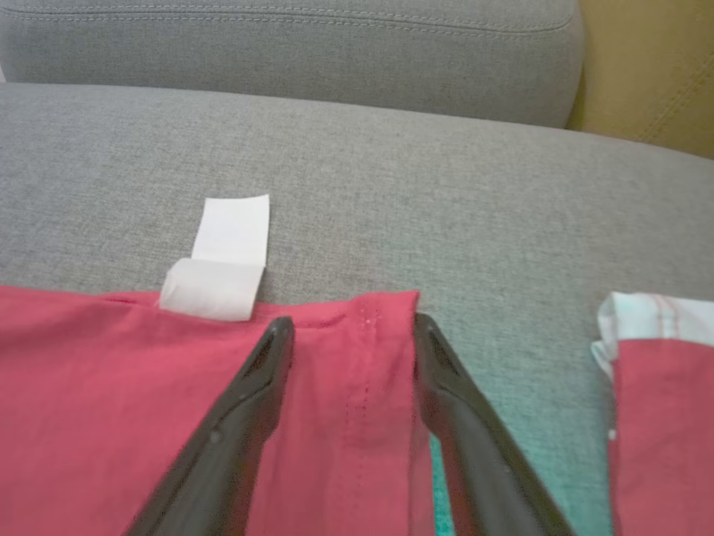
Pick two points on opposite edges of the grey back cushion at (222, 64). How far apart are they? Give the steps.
Physical size: about 52.2 cm
Edge pixels: (1, 64), (582, 64)
Size in the image = 582 - 1 = 581 px
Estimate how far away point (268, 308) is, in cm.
11.8
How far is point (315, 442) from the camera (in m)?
0.096
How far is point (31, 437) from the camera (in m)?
0.094
